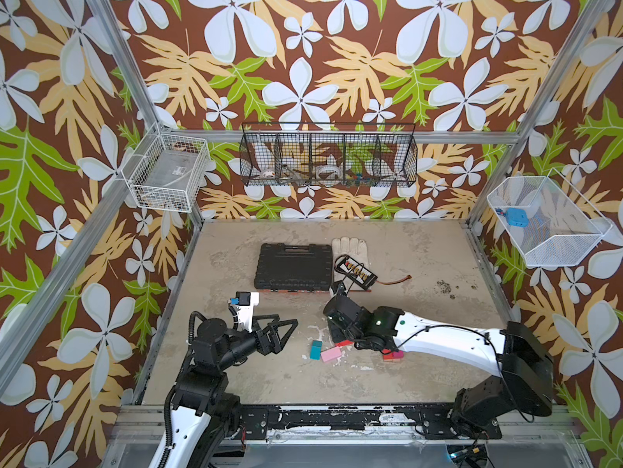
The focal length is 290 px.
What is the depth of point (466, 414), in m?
0.628
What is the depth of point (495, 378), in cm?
52.6
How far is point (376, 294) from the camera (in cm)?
101.6
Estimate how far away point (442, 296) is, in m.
1.000
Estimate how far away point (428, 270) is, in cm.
107.4
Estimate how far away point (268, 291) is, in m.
0.988
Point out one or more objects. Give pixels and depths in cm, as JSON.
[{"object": "pink block", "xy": [333, 353], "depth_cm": 86.7}, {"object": "red black power cable", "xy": [409, 277], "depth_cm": 104.6}, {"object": "teal block", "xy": [315, 353], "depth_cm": 86.9}, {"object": "black base rail", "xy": [425, 422], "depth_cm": 75.6}, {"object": "black red tool case", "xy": [279, 268], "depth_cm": 101.2}, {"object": "black wire basket", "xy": [312, 153], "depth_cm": 98.2}]
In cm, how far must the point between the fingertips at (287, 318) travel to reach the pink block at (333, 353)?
23.9
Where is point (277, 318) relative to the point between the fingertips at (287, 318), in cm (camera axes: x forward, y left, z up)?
3.7, 3.0, -0.8
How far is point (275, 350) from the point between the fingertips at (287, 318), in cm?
10.7
